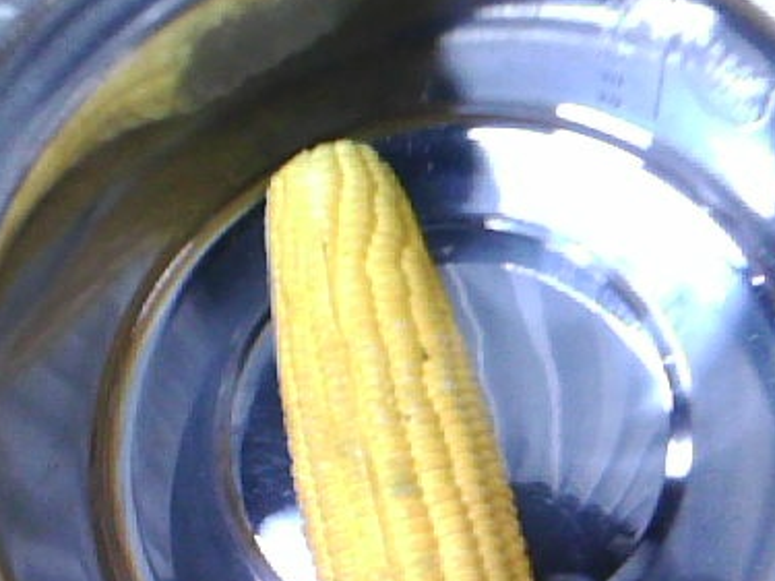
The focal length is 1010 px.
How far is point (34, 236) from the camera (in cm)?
25.2
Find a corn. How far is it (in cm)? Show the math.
Pixel: (399, 526)
Endpoints: (292, 463), (492, 421)
Size in pixels = √((492 - 292)² + (463 - 421)²) = 204 px
Real size ≈ 4.8 cm
Distance = focal length × real size / size in pixels = 1010 × 4.8 / 204 = 23.8 cm
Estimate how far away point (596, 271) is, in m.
0.295
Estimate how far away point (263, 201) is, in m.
0.299
